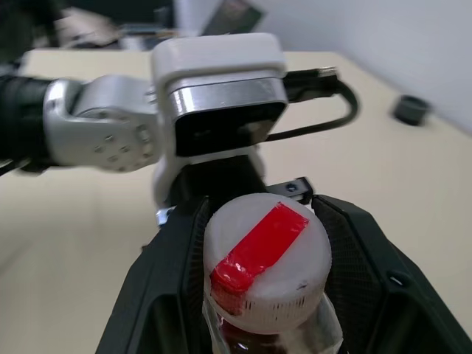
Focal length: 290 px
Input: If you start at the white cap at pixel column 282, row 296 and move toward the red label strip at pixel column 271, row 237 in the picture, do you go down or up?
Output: up
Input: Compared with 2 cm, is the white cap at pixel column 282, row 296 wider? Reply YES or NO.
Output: YES
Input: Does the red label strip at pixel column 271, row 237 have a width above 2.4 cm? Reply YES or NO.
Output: NO
